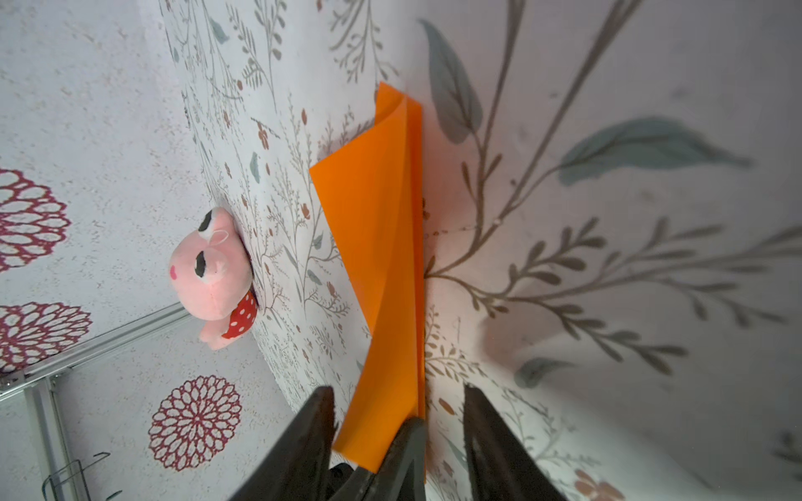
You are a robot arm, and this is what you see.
If the gripper slid straight sideways into the pink plush toy, which side of the pink plush toy, as the camera sees it, would not take the hit, left or right? left
Swiping the pink plush toy away from the gripper: right or left, from the camera's view? left
